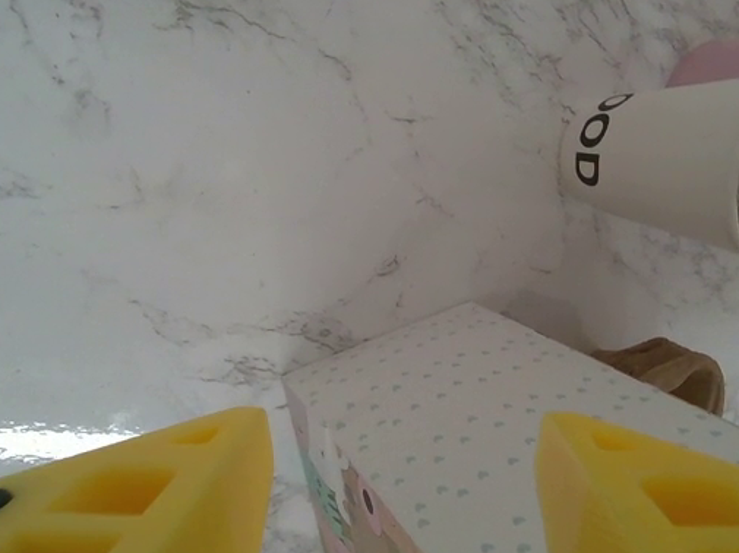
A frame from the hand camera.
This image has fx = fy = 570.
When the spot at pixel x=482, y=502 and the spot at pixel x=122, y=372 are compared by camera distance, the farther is the spot at pixel x=122, y=372.
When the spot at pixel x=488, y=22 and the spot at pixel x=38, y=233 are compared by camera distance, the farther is the spot at pixel x=488, y=22.
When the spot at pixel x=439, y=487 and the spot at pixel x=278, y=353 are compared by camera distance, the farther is the spot at pixel x=278, y=353.
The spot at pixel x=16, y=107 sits 19.7 cm from the camera.
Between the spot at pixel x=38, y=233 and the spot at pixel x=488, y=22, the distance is 21.8 cm.
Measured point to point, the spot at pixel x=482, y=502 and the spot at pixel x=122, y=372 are 15.1 cm apart.
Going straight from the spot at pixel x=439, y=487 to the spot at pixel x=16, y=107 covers 18.9 cm.
